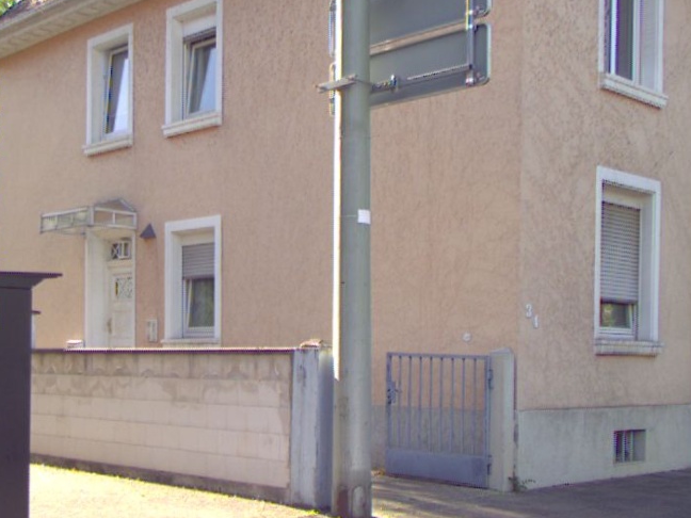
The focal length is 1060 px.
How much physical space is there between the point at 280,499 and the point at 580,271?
542 cm

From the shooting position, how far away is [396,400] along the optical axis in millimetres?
13614

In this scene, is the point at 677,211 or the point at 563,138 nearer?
the point at 563,138

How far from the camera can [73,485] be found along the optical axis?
1052 cm

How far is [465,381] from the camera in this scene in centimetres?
1287

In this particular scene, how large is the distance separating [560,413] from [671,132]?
4.54 m

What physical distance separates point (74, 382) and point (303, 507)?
4207mm

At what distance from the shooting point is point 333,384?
1000 centimetres

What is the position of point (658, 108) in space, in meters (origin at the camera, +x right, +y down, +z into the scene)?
(4.05, -1.88, 15.18)

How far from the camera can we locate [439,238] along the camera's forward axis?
1342 centimetres

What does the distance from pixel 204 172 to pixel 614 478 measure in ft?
23.8

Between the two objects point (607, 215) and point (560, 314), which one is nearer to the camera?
point (560, 314)

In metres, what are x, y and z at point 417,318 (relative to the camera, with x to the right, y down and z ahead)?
(0.86, 0.72, 13.56)

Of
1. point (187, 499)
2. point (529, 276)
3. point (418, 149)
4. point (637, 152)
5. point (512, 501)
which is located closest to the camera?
point (187, 499)

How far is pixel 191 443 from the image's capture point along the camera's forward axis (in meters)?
11.0

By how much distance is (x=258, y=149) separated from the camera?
15.5 metres

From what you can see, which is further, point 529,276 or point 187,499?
point 529,276

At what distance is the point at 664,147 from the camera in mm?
15375

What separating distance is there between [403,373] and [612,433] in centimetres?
276

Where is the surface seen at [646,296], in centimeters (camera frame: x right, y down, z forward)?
(400, 53, 1526)

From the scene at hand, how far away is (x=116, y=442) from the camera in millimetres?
11893

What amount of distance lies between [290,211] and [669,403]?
18.7 ft

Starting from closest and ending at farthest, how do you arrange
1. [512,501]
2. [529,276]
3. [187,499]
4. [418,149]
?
[187,499], [512,501], [529,276], [418,149]
